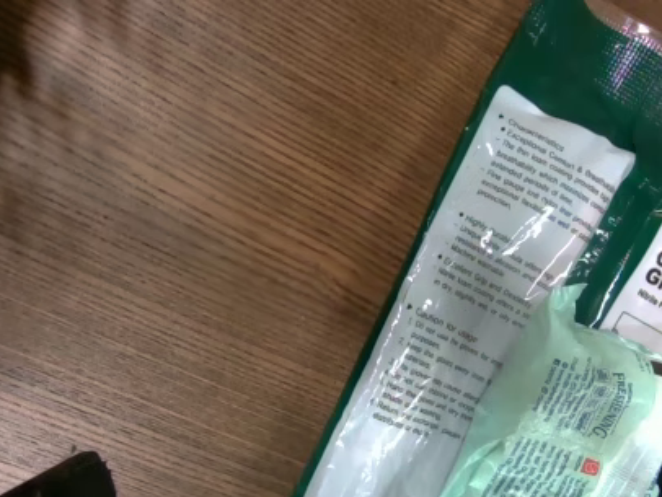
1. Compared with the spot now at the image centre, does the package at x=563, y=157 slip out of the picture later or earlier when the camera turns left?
earlier
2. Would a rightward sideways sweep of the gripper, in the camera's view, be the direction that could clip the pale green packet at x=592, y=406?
yes
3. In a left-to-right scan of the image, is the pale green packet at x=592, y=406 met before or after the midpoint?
after
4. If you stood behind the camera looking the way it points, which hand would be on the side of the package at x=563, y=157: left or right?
right
